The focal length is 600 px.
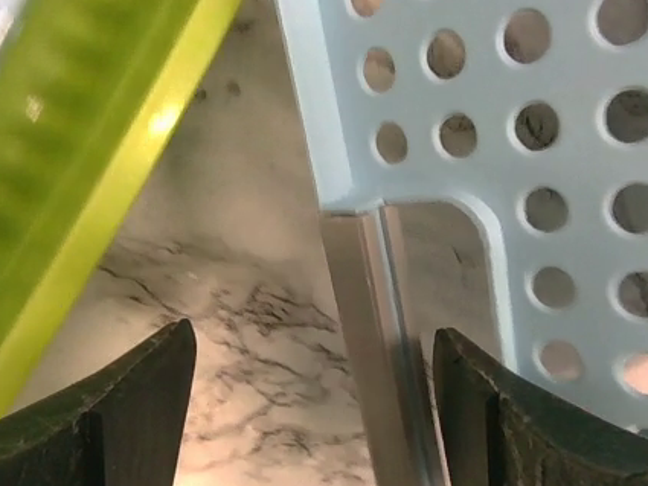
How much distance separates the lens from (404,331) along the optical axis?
0.136 m

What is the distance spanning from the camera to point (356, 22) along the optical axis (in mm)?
127

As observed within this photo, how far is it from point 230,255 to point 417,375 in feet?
0.350

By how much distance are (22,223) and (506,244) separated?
14.9cm

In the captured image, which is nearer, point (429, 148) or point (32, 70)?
point (429, 148)

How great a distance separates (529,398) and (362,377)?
5.3cm

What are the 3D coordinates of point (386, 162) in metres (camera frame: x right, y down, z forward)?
(0.014, -0.018, 0.131)

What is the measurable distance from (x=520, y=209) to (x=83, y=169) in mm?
94

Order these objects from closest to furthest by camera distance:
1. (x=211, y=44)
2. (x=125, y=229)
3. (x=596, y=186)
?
(x=596, y=186) < (x=211, y=44) < (x=125, y=229)

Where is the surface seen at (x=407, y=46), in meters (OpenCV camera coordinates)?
(0.017, -0.040, 0.122)

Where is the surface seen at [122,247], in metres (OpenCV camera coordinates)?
(-0.070, 0.002, 0.209)

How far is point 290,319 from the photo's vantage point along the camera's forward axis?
0.236 metres

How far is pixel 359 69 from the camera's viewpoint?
13.0cm

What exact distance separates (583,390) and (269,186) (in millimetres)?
142

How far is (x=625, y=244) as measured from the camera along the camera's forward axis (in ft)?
0.343

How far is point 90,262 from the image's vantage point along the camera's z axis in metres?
0.129

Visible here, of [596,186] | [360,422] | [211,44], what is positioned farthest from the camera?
[360,422]

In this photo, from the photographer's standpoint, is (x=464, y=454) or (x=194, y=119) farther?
(x=194, y=119)

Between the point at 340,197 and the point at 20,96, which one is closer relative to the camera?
the point at 340,197

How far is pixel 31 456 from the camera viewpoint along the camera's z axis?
7.3 cm

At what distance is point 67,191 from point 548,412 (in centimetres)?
10.9

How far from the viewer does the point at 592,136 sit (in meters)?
0.104

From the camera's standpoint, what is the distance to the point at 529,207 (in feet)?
0.382
